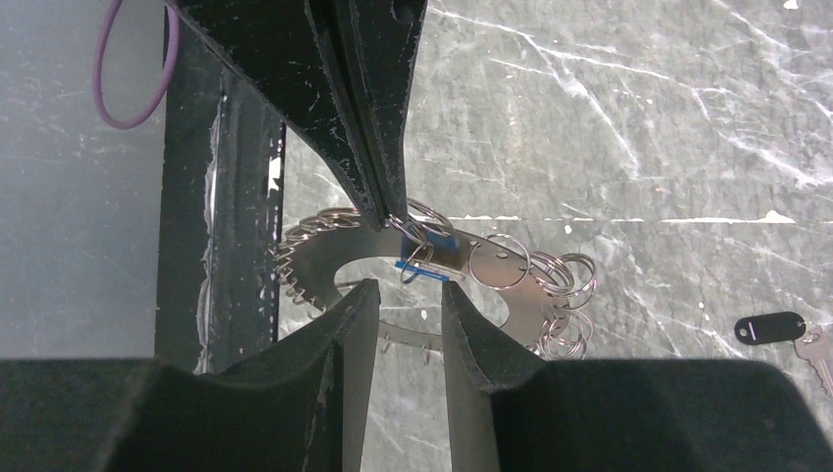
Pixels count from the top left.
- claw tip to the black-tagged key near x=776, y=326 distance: 13.5 in
